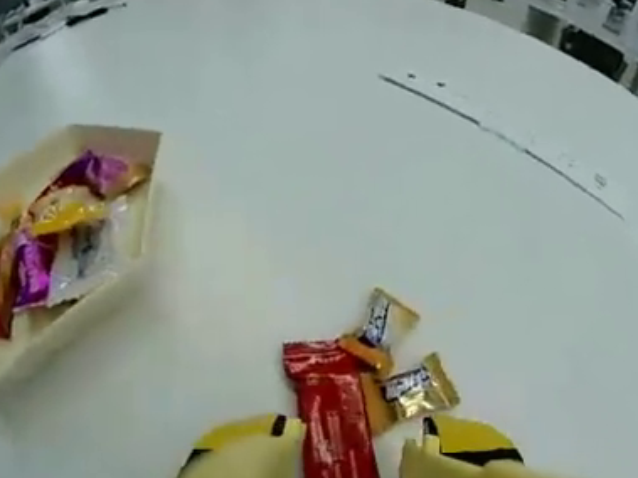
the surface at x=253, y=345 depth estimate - 0.161 metres
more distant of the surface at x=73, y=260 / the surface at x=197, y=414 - the surface at x=73, y=260
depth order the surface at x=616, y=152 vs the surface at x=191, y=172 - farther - the surface at x=616, y=152
